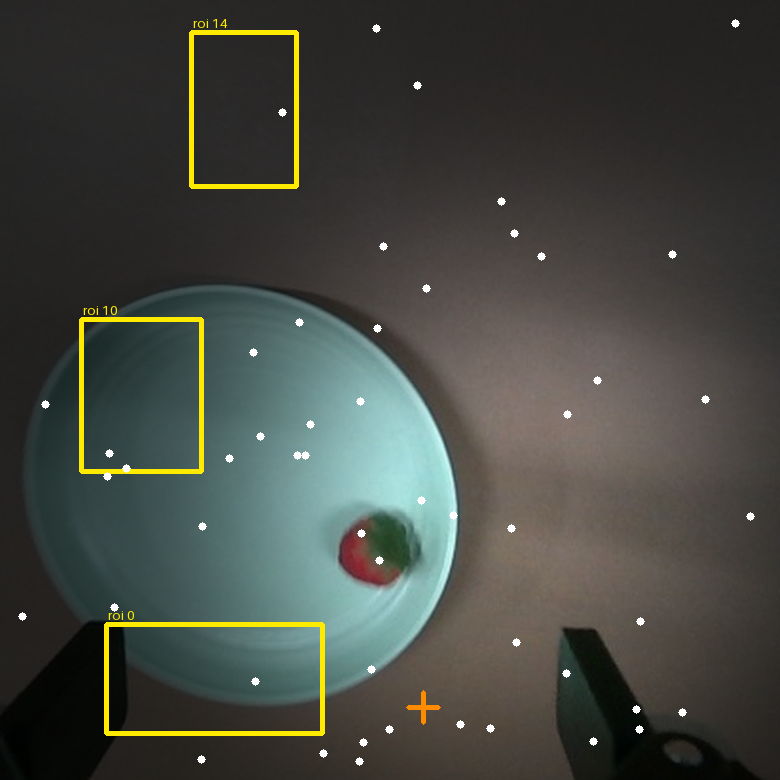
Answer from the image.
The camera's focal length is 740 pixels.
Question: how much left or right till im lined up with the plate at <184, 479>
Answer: For the plate at <184, 479>: 8.8 cm left.

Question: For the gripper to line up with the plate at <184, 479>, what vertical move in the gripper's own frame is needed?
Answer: Roughly 0.4 cm up.

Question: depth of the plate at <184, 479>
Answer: The plate at <184, 479> sits about 35.1 cm away.

